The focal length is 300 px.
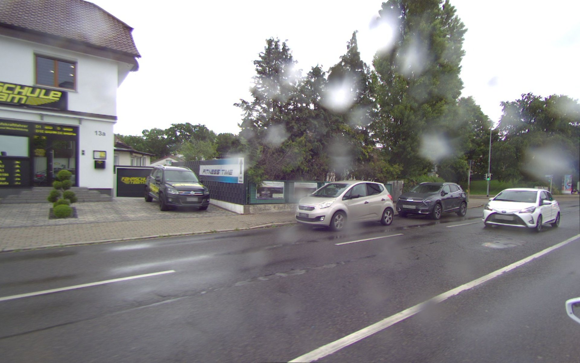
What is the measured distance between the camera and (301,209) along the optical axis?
9.67 m

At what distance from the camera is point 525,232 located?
10596 millimetres

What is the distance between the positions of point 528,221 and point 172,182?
43.2ft

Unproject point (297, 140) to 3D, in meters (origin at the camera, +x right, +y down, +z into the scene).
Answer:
(0.24, -1.87, 13.34)

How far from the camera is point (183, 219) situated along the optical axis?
983 cm

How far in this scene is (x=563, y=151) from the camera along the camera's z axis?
48406 millimetres

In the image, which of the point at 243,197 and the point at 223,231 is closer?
the point at 223,231

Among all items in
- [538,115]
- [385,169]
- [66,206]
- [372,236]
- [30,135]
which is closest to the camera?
[372,236]

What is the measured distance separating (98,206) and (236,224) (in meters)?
5.49

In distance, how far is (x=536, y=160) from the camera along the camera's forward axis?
50.2 m

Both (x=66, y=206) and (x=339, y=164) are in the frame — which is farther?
(x=339, y=164)

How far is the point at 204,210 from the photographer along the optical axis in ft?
37.9

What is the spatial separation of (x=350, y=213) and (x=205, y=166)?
27.5 feet

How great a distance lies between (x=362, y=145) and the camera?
18.4 meters

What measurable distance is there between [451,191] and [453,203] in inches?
24.0

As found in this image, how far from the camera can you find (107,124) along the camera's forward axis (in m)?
13.9

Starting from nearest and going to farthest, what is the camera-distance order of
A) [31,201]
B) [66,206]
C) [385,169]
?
[66,206] → [31,201] → [385,169]

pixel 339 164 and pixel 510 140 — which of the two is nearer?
pixel 339 164

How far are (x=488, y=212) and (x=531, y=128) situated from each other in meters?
51.7

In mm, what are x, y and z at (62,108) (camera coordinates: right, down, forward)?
(-9904, -3111, 12834)

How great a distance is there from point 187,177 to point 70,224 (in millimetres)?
4008

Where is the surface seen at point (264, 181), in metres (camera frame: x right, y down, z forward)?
(-1.18, -0.10, 12.60)

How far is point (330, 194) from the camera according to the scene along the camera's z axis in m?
9.58
